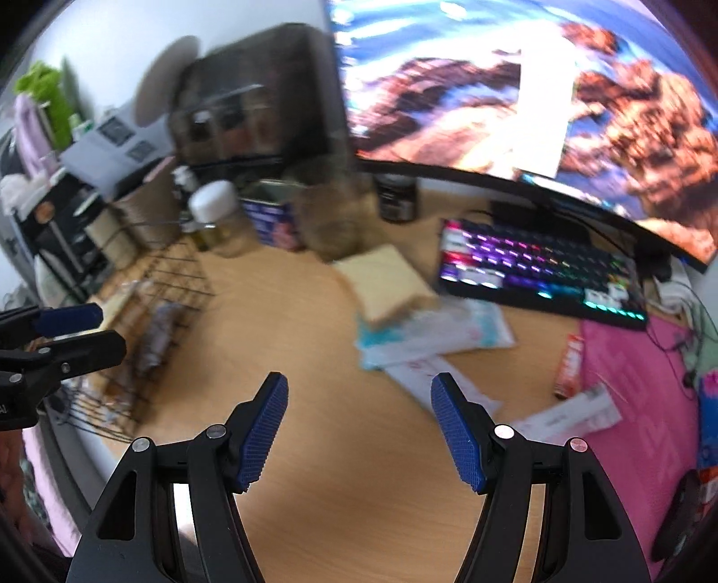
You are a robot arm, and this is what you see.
[request] Looking at this photo, would you say pixel column 396, row 232 is nearer to the camera than pixel column 289, row 515? (yes/no)
[reply] No
[request] From the camera's point of view, is pixel column 338, row 488 or pixel column 430, row 415 farther away?
[reply] Pixel column 430, row 415
[request] Estimate how far from the lens pixel column 181, row 450 is. Answer in cm. Roughly is fine.
[reply] 6 centimeters
